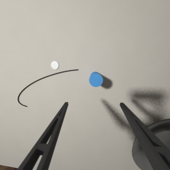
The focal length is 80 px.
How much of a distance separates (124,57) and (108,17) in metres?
0.11

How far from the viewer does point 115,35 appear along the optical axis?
0.21m

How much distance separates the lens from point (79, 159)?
0.32 meters

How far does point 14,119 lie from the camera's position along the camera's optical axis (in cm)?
30.7

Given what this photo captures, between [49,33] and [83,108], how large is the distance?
0.26 metres

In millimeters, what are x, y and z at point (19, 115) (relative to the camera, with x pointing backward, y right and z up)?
(-301, -257, -119)

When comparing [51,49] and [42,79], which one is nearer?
[51,49]

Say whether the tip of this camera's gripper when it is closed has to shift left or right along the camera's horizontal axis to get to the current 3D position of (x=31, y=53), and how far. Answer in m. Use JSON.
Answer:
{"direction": "left", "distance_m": 0.182}

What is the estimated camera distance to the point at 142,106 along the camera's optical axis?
0.24m

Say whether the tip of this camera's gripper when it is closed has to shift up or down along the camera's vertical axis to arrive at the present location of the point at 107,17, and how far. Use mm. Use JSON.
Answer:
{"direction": "up", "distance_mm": 204}

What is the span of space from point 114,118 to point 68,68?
227 mm

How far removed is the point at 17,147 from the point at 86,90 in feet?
1.35

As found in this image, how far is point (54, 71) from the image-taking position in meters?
0.25

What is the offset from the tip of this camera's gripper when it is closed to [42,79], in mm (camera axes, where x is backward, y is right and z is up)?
(-142, -156, 46)

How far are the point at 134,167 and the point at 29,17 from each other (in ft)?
2.06

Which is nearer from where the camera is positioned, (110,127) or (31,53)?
(31,53)

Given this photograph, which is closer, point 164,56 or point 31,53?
point 164,56

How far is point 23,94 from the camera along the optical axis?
27.8 cm

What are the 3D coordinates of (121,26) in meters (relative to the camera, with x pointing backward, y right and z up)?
(-0.202, 0.097, 0.153)

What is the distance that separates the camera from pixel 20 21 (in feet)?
0.74

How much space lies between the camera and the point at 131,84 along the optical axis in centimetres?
23.2

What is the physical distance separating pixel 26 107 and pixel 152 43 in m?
0.45

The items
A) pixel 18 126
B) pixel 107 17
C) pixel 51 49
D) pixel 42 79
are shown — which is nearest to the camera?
pixel 107 17

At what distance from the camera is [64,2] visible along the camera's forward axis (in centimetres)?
20.3

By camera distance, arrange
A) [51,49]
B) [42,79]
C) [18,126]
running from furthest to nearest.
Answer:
[18,126]
[42,79]
[51,49]

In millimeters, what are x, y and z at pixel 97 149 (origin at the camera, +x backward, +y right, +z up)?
(-298, 48, -252)

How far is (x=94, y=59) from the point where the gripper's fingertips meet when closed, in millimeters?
152
